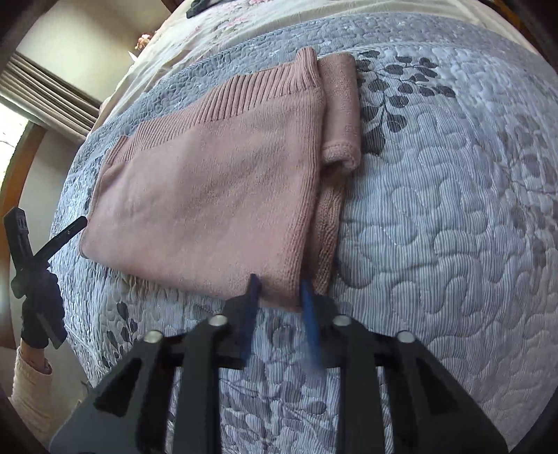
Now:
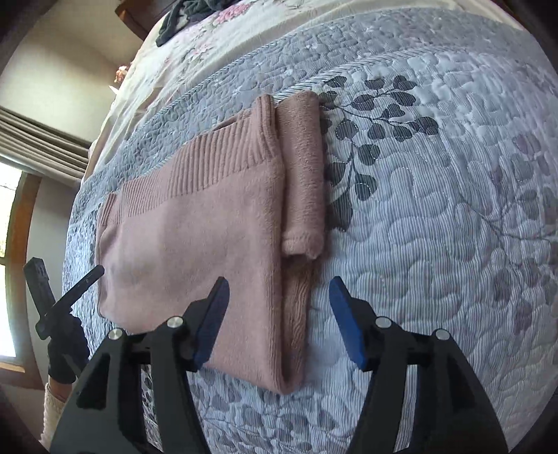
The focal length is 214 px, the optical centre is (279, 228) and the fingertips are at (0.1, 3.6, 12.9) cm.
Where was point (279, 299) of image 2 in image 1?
[314, 201]
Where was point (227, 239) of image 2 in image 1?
[259, 151]
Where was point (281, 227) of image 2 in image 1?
[321, 139]
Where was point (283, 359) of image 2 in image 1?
[306, 273]
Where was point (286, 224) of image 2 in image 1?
[326, 138]
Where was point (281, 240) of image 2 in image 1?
[321, 149]
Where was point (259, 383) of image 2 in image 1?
[272, 307]
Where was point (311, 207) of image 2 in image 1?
[351, 127]
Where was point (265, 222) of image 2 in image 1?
[307, 132]
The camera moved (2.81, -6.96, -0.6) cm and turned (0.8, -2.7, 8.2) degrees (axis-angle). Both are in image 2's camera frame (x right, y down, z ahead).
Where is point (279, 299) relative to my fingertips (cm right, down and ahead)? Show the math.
In image 1: (314, 201)
Lens distortion: small
Corrected for the turn = (314, 201) rotated by (-0.8, 2.7, -8.2) degrees = (320, 198)
Shift in y = 198 − 299 = -101 px
Pixels from centre = 198 − 228 = -30 px
Depth = (focal length × move down − pixels from centre × move ahead) / shift = (214 × (-6.96) − (-30) × (-0.6)) / (-101) = (-1489.44 − 18) / (-101) = -1507.44 / (-101) = 14.9 cm
Right of the camera = (x − centre x) × depth / focal length = (279 − 279) × 14.9 / 214 = 0.0 cm
Down from the camera = (y − centre y) × depth / focal length = (299 − 228) × 14.9 / 214 = 4.9 cm
Offset = (right, down, depth) − fingertips = (0.0, 4.9, 14.9) − (0.1, 3.6, 12.9) = (-0.1, 1.3, 2.0) cm
Would the fingertips close on that exact spot? no
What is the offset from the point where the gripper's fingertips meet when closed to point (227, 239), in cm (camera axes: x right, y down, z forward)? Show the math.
In image 1: (259, 151)
Lens distortion: small
Corrected for the turn = (259, 151) rotated by (-0.8, 2.7, -8.2) degrees = (259, 158)
Shift in y = 158 − 239 = -81 px
Pixels from centre = 158 − 228 = -70 px
Depth = (focal length × move down − pixels from centre × move ahead) / shift = (214 × (-6.96) − (-70) × (-0.6)) / (-81) = (-1489.44 − 42) / (-81) = -1531.44 / (-81) = 18.9 cm
Right of the camera ≈ -4.8 cm
Down from the camera ≈ 0.9 cm
Offset = (right, down, depth) − fingertips = (-4.8, 0.9, 18.9) − (0.1, 3.6, 12.9) = (-4.9, -2.7, 6.0) cm
Would the fingertips close on that exact spot? no
